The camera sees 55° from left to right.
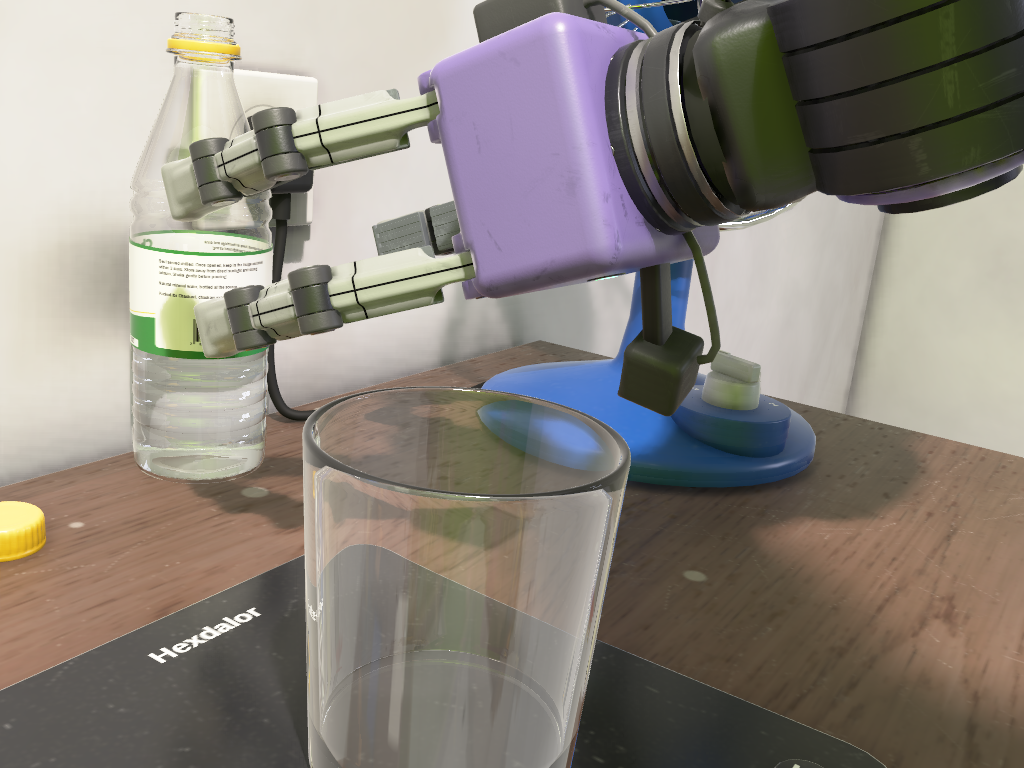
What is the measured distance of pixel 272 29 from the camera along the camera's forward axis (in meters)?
0.535

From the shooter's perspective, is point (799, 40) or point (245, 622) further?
point (245, 622)

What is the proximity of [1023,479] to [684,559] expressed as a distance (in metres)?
0.280

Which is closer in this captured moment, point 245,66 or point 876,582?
point 876,582

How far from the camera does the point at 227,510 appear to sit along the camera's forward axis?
44.4 cm

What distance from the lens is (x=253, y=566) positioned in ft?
1.296

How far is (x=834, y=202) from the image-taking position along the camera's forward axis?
154.0 centimetres

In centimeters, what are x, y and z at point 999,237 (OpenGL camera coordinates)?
(86.8, 26.1, -174.4)

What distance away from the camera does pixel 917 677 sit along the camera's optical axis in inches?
14.25

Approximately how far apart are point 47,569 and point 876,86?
33.4 centimetres

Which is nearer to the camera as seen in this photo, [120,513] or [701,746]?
[701,746]

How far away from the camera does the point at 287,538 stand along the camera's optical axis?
42.2 cm

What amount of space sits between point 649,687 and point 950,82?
19.3cm

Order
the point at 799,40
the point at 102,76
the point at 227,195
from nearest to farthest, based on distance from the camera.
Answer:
the point at 799,40 → the point at 227,195 → the point at 102,76

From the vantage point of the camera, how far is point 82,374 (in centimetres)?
48.5

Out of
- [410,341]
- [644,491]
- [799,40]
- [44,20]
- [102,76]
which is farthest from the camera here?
[410,341]

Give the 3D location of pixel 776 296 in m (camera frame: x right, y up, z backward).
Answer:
(0.378, 0.125, -1.401)

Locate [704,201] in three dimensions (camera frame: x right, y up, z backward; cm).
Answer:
(5.9, 5.6, -29.9)

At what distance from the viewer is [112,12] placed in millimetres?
455

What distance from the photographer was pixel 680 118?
286 millimetres

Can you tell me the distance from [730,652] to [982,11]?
23.2 cm

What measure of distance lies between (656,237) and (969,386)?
1.702 metres

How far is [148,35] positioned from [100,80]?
3.5 centimetres
